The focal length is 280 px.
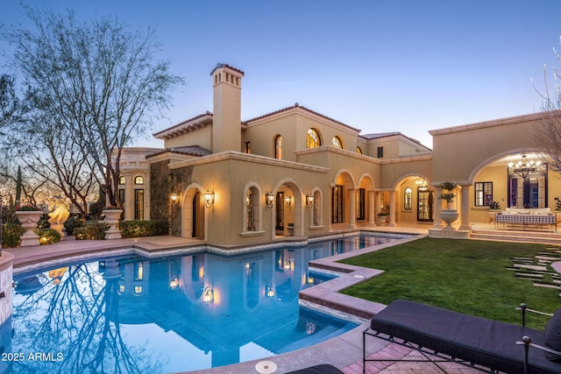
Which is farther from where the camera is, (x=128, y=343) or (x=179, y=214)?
(x=179, y=214)

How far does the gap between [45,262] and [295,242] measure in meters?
10.1

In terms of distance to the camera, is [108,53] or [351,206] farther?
[351,206]

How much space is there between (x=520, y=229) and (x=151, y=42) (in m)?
23.3

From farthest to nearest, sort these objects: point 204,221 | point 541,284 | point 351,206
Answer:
point 351,206 > point 204,221 > point 541,284

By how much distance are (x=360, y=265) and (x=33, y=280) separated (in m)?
9.79

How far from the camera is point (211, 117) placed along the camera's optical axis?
60.8 feet

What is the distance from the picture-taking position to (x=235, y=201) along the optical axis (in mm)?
12391

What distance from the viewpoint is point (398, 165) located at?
67.2 ft

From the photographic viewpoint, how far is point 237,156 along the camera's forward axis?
12.2 metres

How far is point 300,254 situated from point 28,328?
888 centimetres

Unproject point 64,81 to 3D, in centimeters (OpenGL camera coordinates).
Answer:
(-1180, 575, -1508)

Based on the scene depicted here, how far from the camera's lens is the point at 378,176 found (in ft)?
70.2

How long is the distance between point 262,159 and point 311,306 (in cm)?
870

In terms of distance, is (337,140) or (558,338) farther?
(337,140)

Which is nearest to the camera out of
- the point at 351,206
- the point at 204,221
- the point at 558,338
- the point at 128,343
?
the point at 558,338

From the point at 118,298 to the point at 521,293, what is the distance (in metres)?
9.02

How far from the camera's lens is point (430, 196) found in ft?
70.7

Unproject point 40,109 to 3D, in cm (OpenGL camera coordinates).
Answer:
(-1348, 439, -1552)

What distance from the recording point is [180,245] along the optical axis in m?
12.2

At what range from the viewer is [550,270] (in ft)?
24.9

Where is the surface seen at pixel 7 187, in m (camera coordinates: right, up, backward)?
(-19.20, 0.00, -19.41)

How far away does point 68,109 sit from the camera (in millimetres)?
15578
